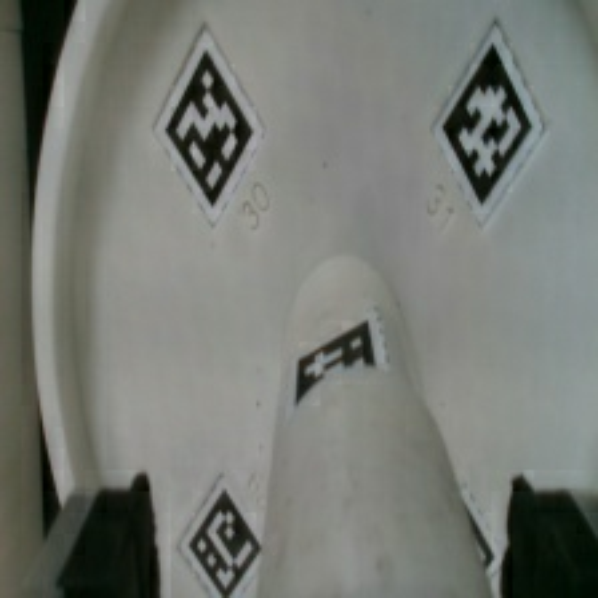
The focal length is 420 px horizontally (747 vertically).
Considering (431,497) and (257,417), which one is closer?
(431,497)

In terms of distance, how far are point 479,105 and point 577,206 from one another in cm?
3.9

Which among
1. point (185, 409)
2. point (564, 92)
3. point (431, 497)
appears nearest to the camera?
point (431, 497)

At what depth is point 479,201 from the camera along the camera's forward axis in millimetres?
140

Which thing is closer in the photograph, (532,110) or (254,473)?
(532,110)

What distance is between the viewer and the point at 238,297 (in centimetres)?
14.7

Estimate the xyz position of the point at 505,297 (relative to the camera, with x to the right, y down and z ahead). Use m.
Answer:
(0.069, 0.001, 0.145)

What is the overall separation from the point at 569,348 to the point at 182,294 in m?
0.135

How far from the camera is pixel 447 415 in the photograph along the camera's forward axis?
0.153m

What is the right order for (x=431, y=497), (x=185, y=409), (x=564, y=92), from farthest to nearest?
1. (x=185, y=409)
2. (x=564, y=92)
3. (x=431, y=497)

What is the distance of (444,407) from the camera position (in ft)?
0.499

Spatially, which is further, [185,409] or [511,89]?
[185,409]

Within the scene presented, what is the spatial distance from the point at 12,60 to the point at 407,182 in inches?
4.90

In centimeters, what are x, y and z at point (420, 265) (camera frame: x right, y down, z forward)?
(4.0, -0.5, 14.4)

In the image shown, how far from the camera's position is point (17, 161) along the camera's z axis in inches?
5.11

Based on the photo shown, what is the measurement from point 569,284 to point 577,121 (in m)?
0.031

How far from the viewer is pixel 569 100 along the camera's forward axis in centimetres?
13.3

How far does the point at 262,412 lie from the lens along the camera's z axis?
6.06 inches

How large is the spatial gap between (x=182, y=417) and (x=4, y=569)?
0.060 m

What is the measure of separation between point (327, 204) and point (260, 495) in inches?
2.65

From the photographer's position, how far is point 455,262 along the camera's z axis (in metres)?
0.143

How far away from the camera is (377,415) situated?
76 mm

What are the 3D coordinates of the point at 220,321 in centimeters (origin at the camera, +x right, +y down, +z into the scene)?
(-2.9, 0.5, 14.8)
